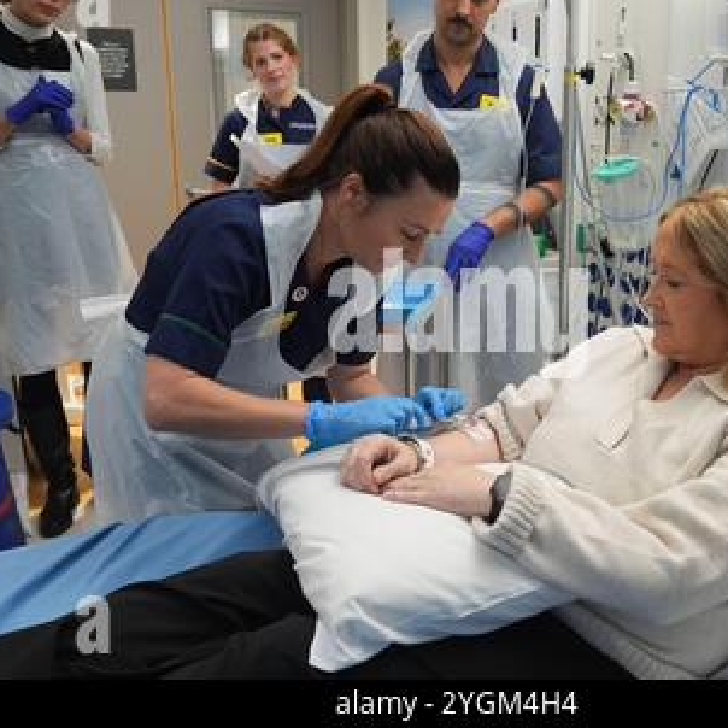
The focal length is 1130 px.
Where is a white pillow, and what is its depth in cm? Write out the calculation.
Position in the image: (389, 565)
Edges: (259, 497), (562, 603)
Size in the image = √((562 - 259)² + (603 - 497)²) = 321 px
True size ≈ 39.8 cm
Depth = focal length · true size / size in the image = 1130 · 39.8 / 321 = 140.1 cm
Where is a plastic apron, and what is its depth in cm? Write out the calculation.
Position in the image: (478, 196)
Edges: (488, 398), (492, 42)
Size in the image = √((492 - 488)² + (398 - 42)²) = 356 px
True size ≈ 85.1 cm
Depth = focal length · true size / size in the image = 1130 · 85.1 / 356 = 270.1 cm
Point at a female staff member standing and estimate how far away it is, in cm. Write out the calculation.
Position in the image: (266, 319)
Edges: (107, 517), (420, 116)
Size in the image = √((420 - 107)² + (517 - 116)²) = 509 px
True size ≈ 79.8 cm
Depth = focal length · true size / size in the image = 1130 · 79.8 / 509 = 177.2 cm
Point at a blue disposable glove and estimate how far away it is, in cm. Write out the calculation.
Position in the image: (362, 418)
Edges: (304, 425), (427, 413)
Size in the image = √((427 - 304)² + (425 - 413)²) = 124 px
True size ≈ 19.2 cm
Depth = focal length · true size / size in the image = 1130 · 19.2 / 124 = 175.0 cm
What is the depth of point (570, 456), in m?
1.617
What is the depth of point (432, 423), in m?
1.837
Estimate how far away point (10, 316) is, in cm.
283.1
